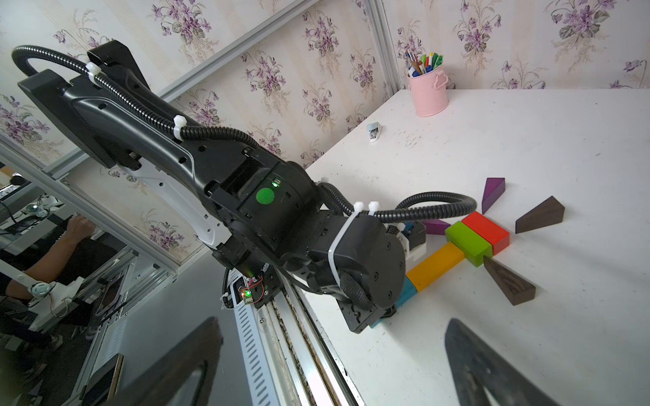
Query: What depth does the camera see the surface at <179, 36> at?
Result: The surface at <179, 36> sits about 56.9 cm away.
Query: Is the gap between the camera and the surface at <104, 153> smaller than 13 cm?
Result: No.
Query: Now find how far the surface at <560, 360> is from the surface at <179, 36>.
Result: About 88.7 cm, straight-line.
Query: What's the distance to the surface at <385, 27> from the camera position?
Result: About 80.3 cm from the camera.
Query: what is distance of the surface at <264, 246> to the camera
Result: 20.0 cm, roughly.
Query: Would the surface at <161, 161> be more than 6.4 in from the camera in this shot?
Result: Yes.
